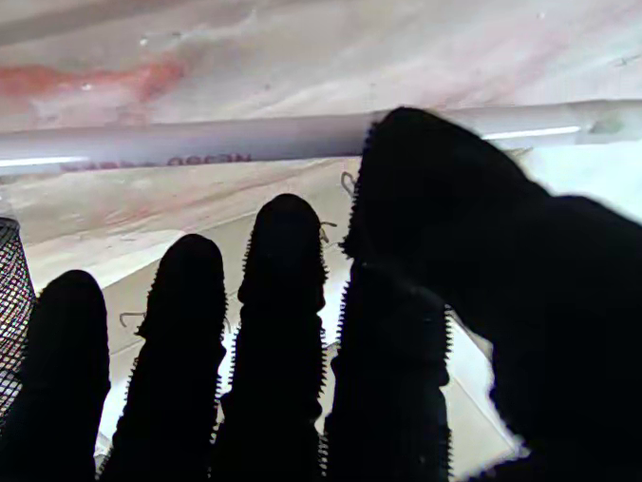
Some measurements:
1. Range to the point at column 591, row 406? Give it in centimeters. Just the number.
5.8
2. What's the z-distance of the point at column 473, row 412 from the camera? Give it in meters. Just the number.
0.486
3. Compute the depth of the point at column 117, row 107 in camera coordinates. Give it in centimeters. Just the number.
16.4
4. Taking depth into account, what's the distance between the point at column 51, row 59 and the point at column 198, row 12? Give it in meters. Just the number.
0.039
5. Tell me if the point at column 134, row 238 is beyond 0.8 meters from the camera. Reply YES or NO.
NO
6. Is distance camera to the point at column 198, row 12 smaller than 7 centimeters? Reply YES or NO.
NO
